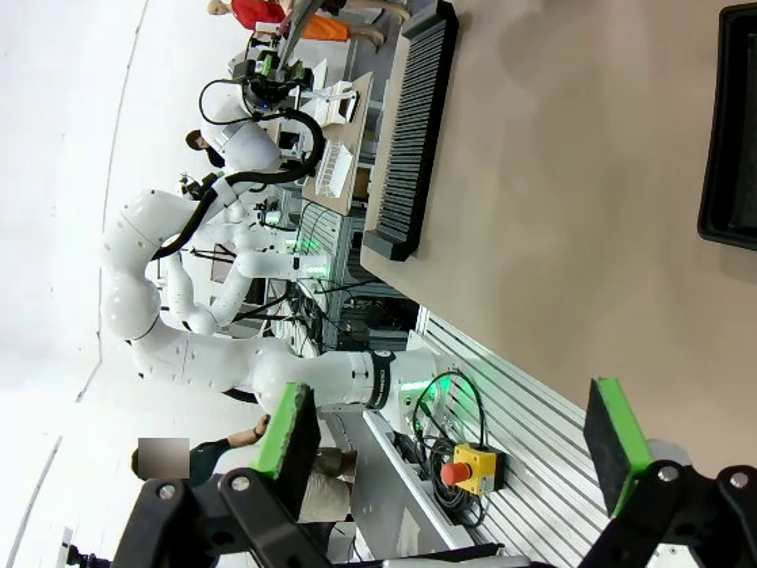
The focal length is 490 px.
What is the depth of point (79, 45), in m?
3.67
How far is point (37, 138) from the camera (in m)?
3.66
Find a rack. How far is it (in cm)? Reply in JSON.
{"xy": [413, 136], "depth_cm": 88.7}
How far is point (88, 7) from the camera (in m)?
3.60
